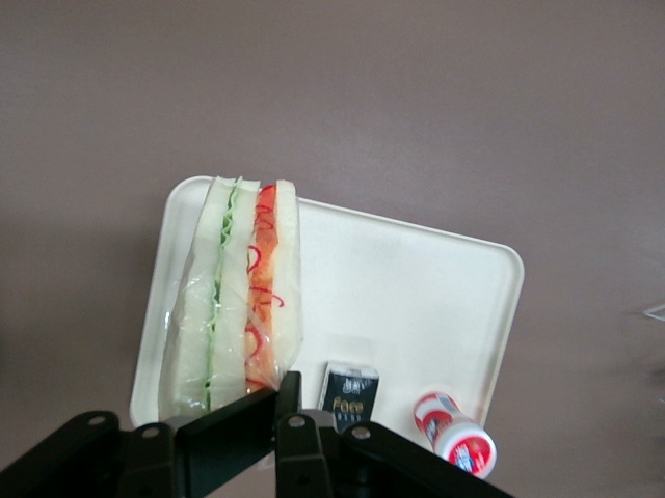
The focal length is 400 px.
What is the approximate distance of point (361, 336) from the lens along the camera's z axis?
1.439 ft

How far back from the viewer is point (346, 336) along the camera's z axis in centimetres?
43.6

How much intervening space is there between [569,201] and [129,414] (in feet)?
1.755

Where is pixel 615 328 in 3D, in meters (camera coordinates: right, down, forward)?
(0.344, 0.091, 0.492)

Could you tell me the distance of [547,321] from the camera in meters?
0.476

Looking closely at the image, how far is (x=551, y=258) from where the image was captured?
468mm

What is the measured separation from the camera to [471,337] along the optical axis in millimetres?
461

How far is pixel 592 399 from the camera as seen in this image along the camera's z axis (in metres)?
0.498

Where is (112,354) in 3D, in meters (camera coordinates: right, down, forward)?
(-0.222, 0.100, 0.400)

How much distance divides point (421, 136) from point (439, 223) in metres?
0.095

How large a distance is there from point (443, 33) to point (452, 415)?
0.401 metres

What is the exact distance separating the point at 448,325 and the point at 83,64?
0.449 m

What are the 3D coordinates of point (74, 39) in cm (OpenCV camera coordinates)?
(-23.8, -19.6, 36.5)

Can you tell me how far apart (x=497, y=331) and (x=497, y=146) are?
21.0 centimetres

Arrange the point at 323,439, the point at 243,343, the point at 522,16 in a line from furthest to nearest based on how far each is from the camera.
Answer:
the point at 522,16 → the point at 243,343 → the point at 323,439

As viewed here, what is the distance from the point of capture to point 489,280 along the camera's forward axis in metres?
0.458

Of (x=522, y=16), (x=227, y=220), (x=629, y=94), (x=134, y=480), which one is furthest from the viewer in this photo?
(x=629, y=94)

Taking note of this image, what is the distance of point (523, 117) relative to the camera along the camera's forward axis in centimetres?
44.5

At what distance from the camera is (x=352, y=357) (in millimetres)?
440

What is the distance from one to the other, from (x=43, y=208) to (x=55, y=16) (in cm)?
17.3

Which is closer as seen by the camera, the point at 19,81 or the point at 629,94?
the point at 19,81

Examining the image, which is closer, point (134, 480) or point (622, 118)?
point (134, 480)

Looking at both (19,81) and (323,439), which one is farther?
(19,81)
